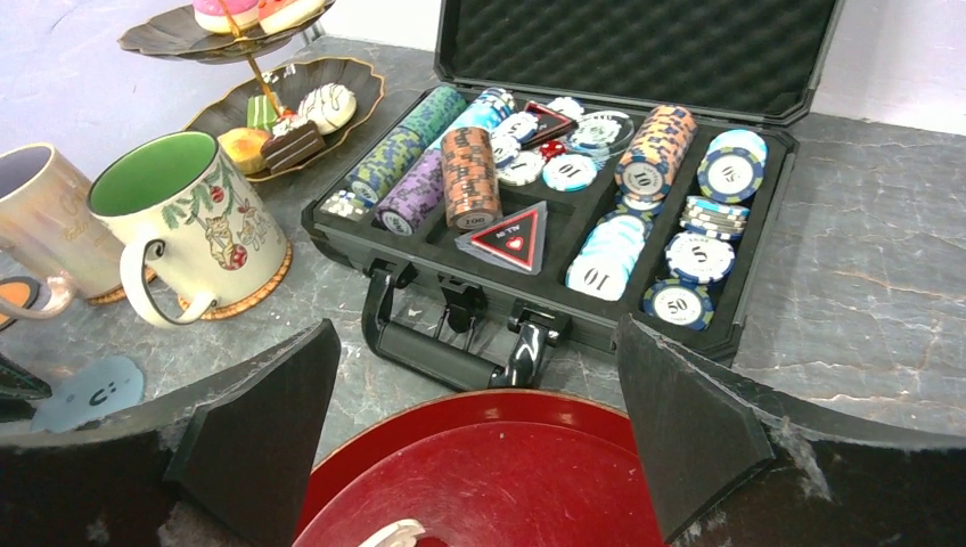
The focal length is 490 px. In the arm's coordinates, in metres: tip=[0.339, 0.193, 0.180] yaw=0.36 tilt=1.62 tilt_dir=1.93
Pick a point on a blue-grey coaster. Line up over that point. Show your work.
Blue-grey coaster: at (101, 390)
Spot straight below the gripper: (529, 503)
Error right in the picture: about -0.334 m
Error up in the picture: about 0.102 m
Picture right, in the arm's axes = (cos(yaw), sin(yaw)) = (cos(0.36), sin(0.36)) = (0.936, 0.352)
Picture up, in the arm's axes = (-sin(yaw), cos(yaw)) = (-0.352, 0.936)
Move = error right * picture right + error up * picture up = -0.334 * (0.936, 0.352) + 0.102 * (-0.352, 0.936) = (-0.349, -0.022) m
Goal = tip + move = (0.339, 0.193) + (-0.349, -0.022) = (-0.010, 0.171) m
Length of the move = sqrt((-0.349)^2 + (-0.022)^2) = 0.350 m
Lined up before the move (within 0.02 m)? 0.350 >= 0.02, so no
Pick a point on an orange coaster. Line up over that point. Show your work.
Orange coaster: at (226, 312)
Spot straight below the gripper: (529, 503)
Error right in the picture: about -0.245 m
Error up in the picture: about 0.164 m
Picture right, in the arm's axes = (cos(yaw), sin(yaw)) = (cos(0.36), sin(0.36)) = (0.936, 0.352)
Picture up, in the arm's axes = (-sin(yaw), cos(yaw)) = (-0.352, 0.936)
Move = error right * picture right + error up * picture up = -0.245 * (0.936, 0.352) + 0.164 * (-0.352, 0.936) = (-0.287, 0.067) m
Goal = tip + move = (0.339, 0.193) + (-0.287, 0.067) = (0.052, 0.260) m
Length of the move = sqrt((-0.287)^2 + 0.067^2) = 0.295 m
Lined up before the move (within 0.02 m)? 0.295 >= 0.02, so no
